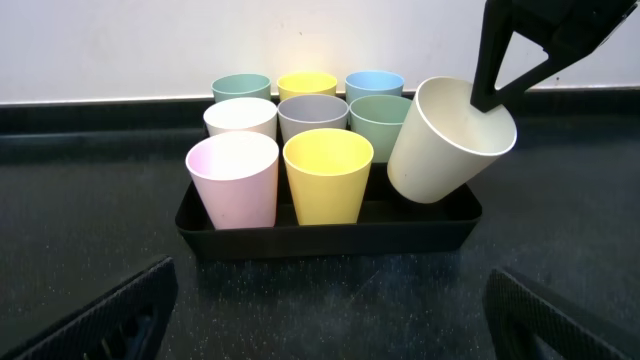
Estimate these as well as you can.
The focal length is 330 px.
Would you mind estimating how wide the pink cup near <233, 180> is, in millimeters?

Best guess: 65 millimeters.

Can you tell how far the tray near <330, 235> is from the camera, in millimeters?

The tray near <330, 235> sits about 268 millimeters away.

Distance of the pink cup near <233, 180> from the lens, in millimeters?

It's roughly 237 millimeters from the lens.

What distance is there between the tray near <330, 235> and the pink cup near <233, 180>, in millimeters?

Approximately 91 millimeters.

